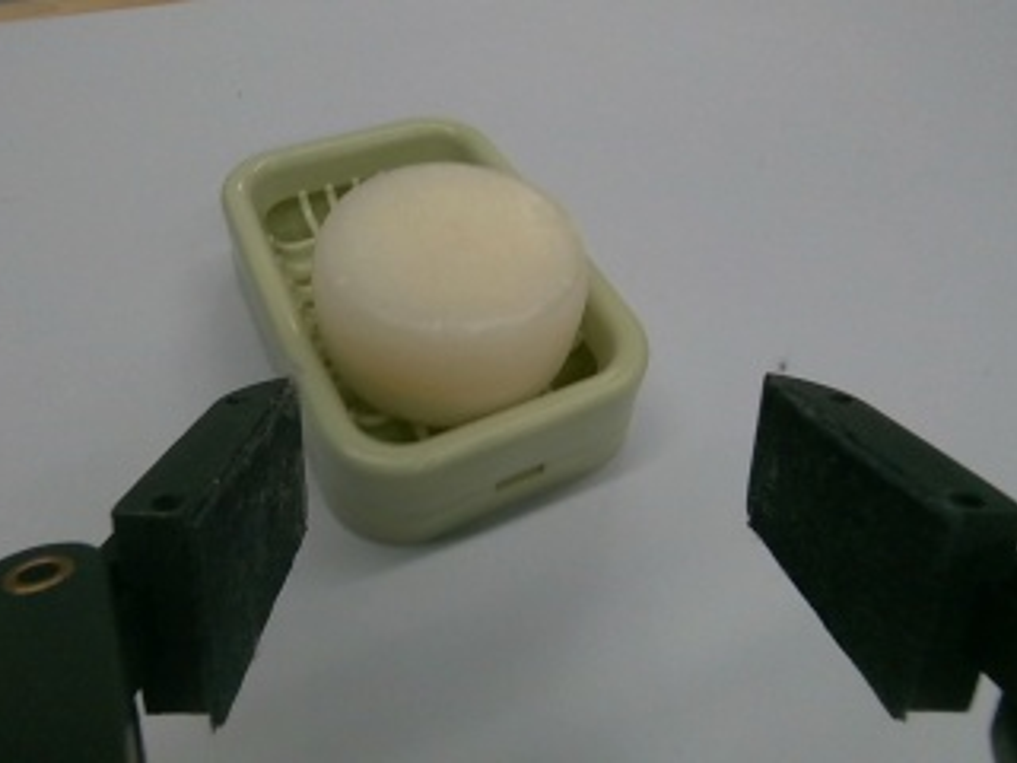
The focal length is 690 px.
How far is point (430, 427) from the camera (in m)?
0.165
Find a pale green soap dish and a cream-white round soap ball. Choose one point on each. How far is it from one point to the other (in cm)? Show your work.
Pale green soap dish: at (414, 481), depth ≈ 15.0 cm
Cream-white round soap ball: at (449, 265), depth ≈ 15.6 cm
Offset in the image plane ≈ 4.9 cm
Depth offset = 15.6 - 15.0 = 0.6 cm
Total distance = √(offset in the image plane² + depth offset²) = √(4.9² + 0.6²) = 4.9 cm
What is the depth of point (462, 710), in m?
0.147
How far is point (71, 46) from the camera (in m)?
0.302
